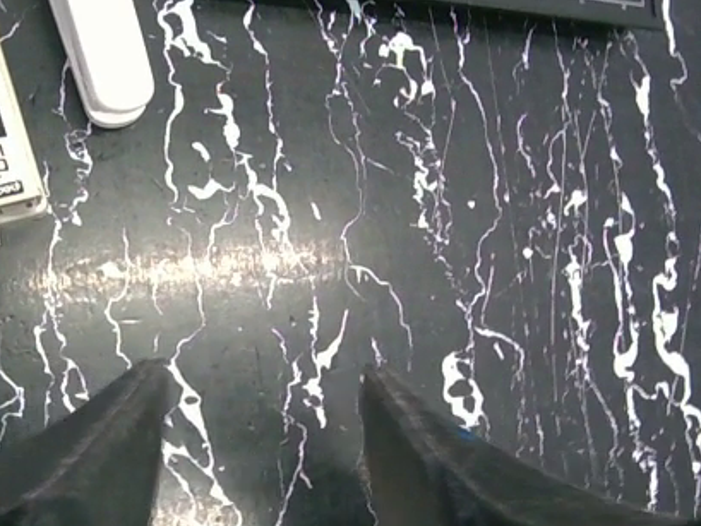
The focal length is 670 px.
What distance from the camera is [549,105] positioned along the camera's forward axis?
0.45 metres

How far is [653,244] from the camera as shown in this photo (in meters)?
0.48

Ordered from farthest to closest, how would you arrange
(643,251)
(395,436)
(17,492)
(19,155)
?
(643,251)
(19,155)
(395,436)
(17,492)

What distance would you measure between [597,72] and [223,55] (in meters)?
0.26

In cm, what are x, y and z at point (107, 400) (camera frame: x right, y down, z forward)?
(-4.2, 2.4, 11.1)

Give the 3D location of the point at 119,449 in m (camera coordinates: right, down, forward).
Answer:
(-0.034, 0.028, 0.096)

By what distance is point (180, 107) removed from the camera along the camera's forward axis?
0.34 metres

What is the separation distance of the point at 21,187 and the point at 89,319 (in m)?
0.07

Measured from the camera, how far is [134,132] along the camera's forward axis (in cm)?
33.0

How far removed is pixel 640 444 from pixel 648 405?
2.7 cm

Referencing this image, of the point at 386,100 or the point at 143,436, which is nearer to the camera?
the point at 143,436

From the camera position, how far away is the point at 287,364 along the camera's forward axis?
350 mm

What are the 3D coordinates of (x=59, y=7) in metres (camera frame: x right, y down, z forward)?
(-0.134, -0.118, 0.300)

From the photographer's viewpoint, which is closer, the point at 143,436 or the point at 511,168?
the point at 143,436

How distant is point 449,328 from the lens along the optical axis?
1.306ft

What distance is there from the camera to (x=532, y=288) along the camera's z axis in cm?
42.9

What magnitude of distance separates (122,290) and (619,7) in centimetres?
36.4

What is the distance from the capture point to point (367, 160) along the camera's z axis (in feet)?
1.27

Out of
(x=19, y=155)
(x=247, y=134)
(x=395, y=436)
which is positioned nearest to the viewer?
(x=395, y=436)

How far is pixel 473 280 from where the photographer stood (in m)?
0.41

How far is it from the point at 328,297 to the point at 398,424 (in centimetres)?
26.2

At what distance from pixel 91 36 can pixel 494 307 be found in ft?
0.88

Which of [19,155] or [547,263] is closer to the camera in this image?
[19,155]
